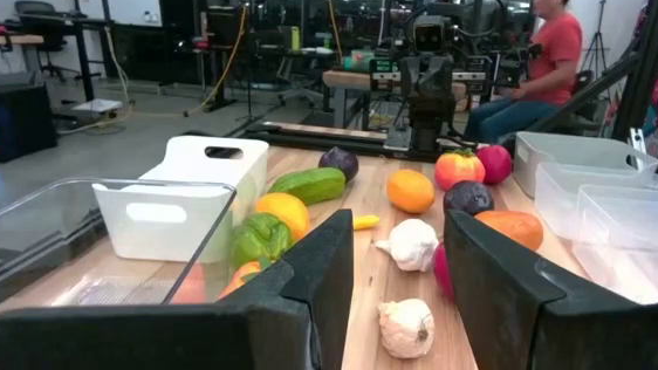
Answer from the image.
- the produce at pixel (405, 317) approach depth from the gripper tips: 5.6 inches.
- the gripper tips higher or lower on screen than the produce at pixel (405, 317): Higher.
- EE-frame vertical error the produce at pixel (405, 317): Down: 6.3 inches.
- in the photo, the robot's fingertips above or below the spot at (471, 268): Above.
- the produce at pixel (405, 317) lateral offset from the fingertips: Right: 0.9 inches.
